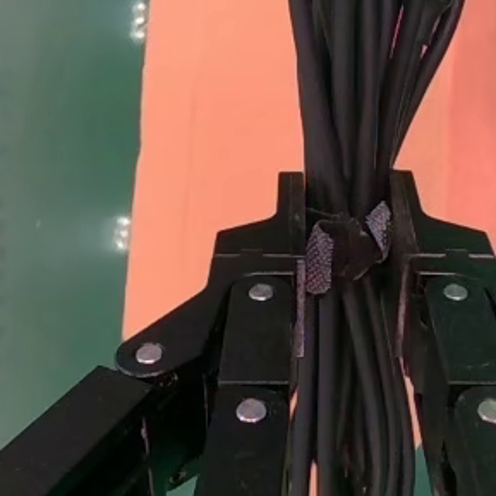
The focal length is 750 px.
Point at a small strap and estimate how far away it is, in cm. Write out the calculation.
Pixel: (347, 248)
Endpoints: (337, 216), (356, 278)
Size in the image = √((356 - 337)² + (278 - 216)²) = 65 px
Real size ≈ 1.3 cm
Depth = focal length × real size / size in the image = 750 × 1.3 / 65 = 15.0 cm
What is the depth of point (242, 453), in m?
0.088
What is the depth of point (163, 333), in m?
0.115
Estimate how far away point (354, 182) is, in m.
0.156
